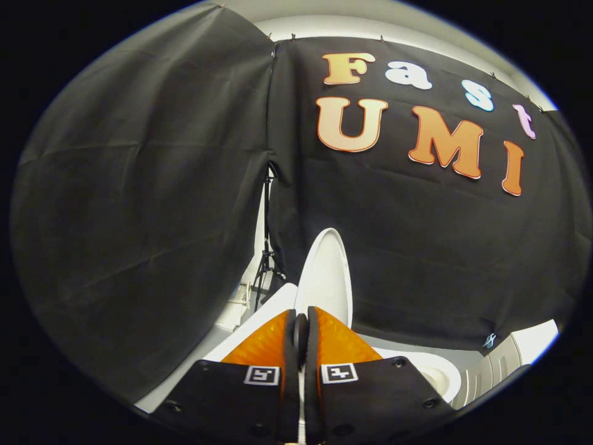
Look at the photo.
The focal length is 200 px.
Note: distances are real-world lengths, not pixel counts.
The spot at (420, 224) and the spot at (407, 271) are 28.0 centimetres apart.
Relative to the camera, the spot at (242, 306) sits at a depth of 116.8 centimetres.
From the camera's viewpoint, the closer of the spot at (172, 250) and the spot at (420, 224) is the spot at (172, 250).
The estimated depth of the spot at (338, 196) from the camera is 99.0 centimetres.
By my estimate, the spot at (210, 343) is 81.8 centimetres from the camera.
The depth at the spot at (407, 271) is 88.9 centimetres.
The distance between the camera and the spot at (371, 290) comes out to 100.2 centimetres.
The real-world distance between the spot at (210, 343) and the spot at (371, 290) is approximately 94.5 centimetres.
